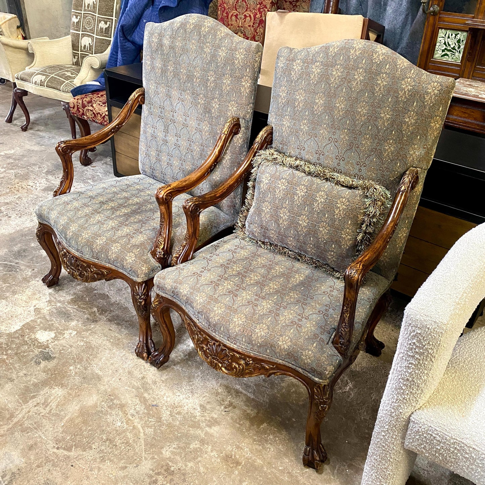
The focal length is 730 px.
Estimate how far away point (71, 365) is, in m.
2.576
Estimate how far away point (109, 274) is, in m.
2.567
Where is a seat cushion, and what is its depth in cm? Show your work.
Location: (266, 302)
Edges: (161, 271), (361, 332)
Apparent size = √((361 - 161)² + (332 - 271)²) = 209 px
Actual size ≈ 64.5 cm
Depth = focal length · actual size / apparent size = 730 · 64.5 / 209 = 225.3 cm
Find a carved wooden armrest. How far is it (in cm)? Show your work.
Location: (369, 261)
Edges: (333, 344), (413, 168)
Apparent size = √((413 - 333)² + (344 - 168)²) = 193 px
Actual size ≈ 56.7 cm
Depth = focal length · actual size / apparent size = 730 · 56.7 / 193 = 214.5 cm
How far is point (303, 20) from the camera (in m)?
3.007
